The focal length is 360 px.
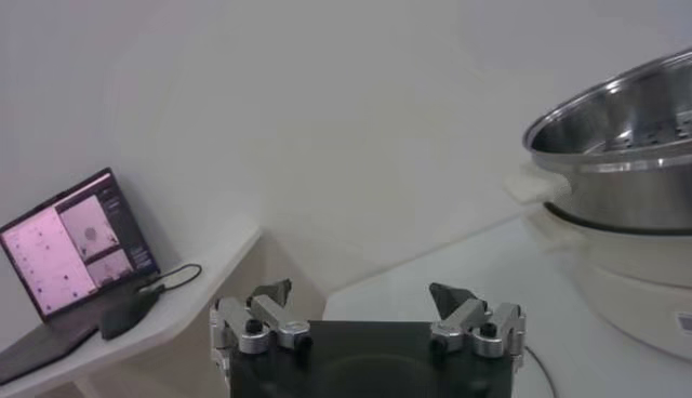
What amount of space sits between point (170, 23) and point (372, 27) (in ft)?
1.269

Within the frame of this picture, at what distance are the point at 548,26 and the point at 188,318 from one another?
0.730 metres

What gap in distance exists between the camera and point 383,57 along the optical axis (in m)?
0.648

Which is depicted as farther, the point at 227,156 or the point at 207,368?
the point at 207,368

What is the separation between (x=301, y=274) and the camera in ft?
2.605

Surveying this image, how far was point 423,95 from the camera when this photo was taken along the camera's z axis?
2.161 ft

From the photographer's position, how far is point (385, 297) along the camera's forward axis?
67.1cm

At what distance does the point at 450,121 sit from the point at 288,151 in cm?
32.1

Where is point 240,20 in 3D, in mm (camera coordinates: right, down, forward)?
(-200, -336, 658)

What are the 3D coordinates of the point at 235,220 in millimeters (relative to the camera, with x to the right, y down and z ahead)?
(-245, 42, 775)

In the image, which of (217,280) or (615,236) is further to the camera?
(217,280)

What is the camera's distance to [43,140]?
771 millimetres

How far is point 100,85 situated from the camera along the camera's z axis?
2.373 feet

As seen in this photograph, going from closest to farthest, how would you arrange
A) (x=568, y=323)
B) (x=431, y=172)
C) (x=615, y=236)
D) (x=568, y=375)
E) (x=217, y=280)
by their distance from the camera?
(x=615, y=236), (x=568, y=375), (x=568, y=323), (x=217, y=280), (x=431, y=172)

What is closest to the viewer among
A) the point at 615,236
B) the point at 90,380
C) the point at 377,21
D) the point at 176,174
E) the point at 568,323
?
the point at 615,236

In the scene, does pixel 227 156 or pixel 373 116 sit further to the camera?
pixel 227 156

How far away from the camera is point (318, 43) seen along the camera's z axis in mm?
654

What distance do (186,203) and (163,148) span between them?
0.125m

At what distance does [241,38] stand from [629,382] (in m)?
0.747

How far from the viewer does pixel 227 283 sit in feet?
2.695

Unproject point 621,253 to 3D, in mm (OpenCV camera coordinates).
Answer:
(247, 48, 317)

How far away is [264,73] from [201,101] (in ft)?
0.470

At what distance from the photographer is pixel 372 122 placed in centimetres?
68.3
